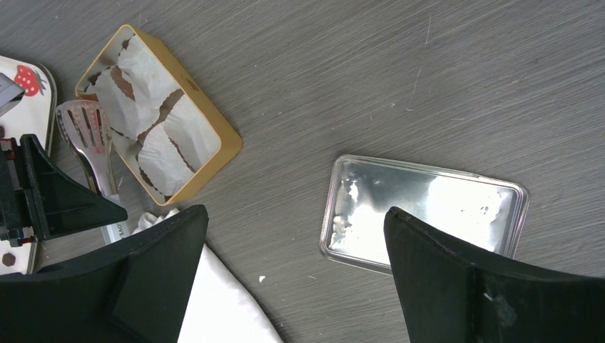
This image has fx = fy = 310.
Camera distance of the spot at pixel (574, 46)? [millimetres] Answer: 281
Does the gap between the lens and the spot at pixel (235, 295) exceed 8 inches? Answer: yes
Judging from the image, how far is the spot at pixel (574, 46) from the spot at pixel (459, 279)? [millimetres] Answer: 327
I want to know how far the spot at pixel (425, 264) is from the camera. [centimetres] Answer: 10.1
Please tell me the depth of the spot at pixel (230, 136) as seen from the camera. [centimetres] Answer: 35.4
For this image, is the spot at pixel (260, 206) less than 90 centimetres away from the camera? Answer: yes
